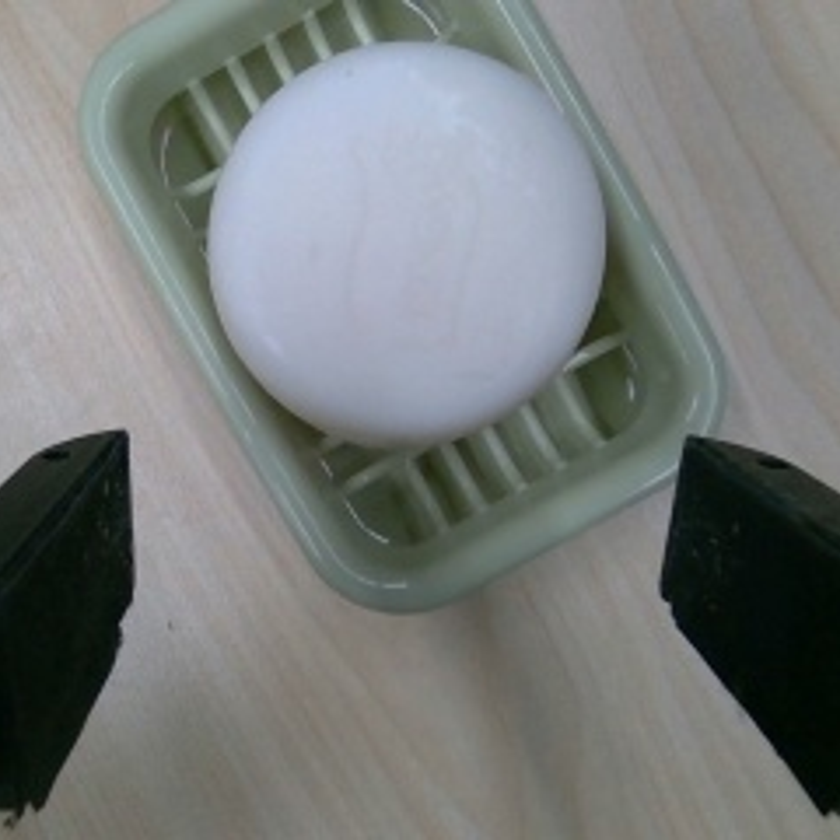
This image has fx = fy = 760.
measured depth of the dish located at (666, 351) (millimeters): 145
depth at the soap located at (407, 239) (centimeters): 12
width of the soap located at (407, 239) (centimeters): 6
